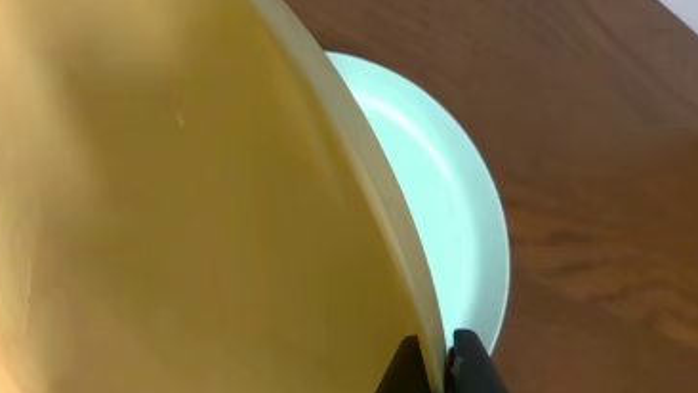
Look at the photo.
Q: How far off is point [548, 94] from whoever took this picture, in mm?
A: 463 millimeters
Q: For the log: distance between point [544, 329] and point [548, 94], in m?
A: 0.180 meters
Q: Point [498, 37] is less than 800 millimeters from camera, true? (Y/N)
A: Y
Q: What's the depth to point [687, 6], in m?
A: 0.608 meters
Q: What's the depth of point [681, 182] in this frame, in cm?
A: 54.0 centimeters
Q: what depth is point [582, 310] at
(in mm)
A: 422 millimeters
